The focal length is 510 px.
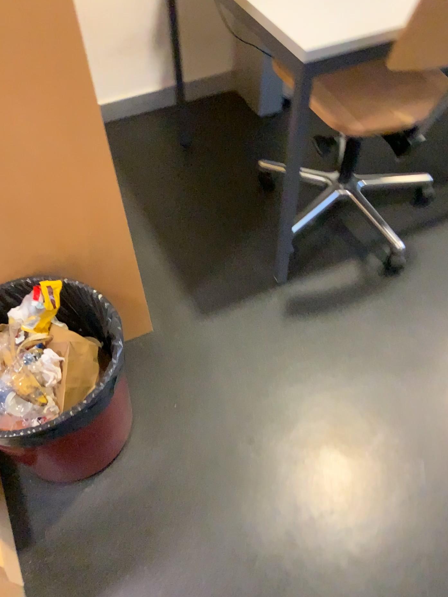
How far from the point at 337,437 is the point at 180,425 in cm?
39

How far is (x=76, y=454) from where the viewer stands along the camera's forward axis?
110 centimetres

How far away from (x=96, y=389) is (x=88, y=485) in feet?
1.06

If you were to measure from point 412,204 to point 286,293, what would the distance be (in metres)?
0.62

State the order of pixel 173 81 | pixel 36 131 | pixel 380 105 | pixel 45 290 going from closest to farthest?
pixel 36 131 → pixel 45 290 → pixel 380 105 → pixel 173 81

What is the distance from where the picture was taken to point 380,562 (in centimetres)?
110

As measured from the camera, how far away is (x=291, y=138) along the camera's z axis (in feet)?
3.89

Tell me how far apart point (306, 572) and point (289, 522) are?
104 mm

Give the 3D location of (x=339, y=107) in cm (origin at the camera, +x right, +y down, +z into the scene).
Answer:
(30, -50, 132)

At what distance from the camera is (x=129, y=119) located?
206cm

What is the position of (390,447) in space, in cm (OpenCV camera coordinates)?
(41, 36, 125)

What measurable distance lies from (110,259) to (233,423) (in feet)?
1.67

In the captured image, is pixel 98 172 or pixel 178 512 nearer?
pixel 98 172

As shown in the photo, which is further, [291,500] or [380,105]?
[380,105]

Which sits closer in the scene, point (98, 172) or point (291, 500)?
point (98, 172)

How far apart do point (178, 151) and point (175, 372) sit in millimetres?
955

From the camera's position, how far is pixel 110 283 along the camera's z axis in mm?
1251

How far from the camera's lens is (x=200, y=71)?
2.09m

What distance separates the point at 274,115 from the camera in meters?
2.07

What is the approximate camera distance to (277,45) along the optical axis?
3.41ft

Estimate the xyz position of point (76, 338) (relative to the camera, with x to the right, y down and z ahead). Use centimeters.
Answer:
(-30, 8, 105)

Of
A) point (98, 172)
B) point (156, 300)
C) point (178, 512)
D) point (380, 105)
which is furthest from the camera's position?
point (156, 300)

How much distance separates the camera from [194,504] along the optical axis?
1.18 metres
